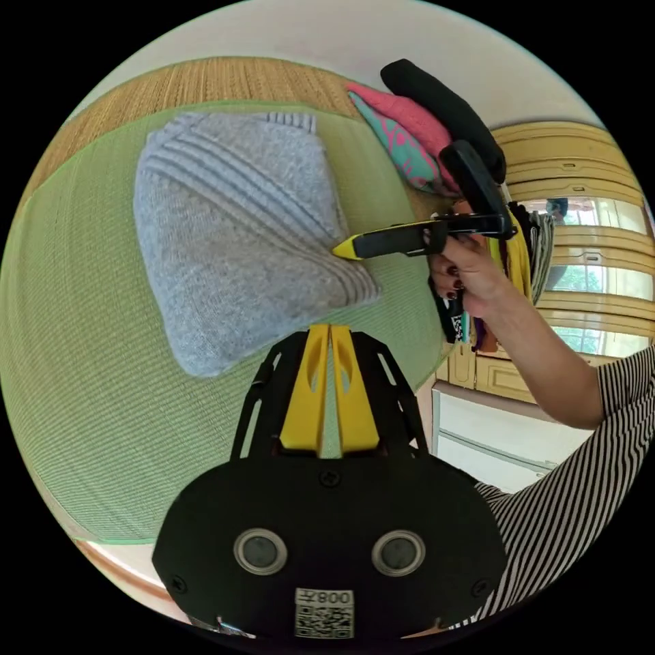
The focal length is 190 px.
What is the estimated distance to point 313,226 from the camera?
7.93 inches

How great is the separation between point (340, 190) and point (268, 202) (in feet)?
0.477

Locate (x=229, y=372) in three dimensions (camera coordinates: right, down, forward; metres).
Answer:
(-0.104, 0.038, 0.180)

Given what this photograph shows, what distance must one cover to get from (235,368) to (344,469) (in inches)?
6.62

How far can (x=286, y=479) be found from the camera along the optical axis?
0.047 metres

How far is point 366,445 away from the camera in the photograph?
0.205 feet

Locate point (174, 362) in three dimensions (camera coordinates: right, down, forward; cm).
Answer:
(-15.2, 2.6, 14.8)

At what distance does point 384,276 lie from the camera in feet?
1.038

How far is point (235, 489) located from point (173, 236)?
0.188 m

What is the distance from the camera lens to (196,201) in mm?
128

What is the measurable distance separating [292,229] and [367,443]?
20.9cm

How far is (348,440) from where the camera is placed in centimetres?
6.4

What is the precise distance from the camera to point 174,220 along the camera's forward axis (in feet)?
0.384

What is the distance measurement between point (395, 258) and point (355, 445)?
13.68 inches

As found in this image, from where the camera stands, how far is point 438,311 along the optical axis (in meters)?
0.441

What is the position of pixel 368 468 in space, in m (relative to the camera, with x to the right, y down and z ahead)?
(0.012, 0.041, 0.050)

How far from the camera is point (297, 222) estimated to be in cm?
19.2
